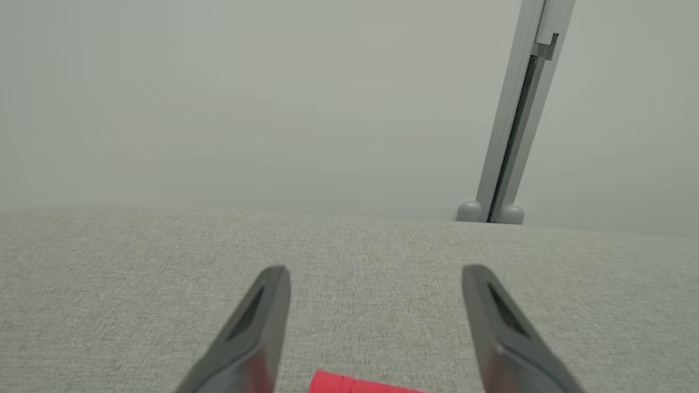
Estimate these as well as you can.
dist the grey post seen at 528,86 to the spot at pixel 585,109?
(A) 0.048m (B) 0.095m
B

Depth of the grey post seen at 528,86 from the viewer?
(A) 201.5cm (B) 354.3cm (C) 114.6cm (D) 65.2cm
D

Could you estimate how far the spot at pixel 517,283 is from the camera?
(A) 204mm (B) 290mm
B

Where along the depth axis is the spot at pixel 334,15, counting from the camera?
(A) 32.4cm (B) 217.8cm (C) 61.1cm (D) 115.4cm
C

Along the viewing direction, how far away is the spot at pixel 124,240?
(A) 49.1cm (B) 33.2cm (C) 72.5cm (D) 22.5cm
B

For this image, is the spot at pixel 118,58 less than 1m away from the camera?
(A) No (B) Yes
B

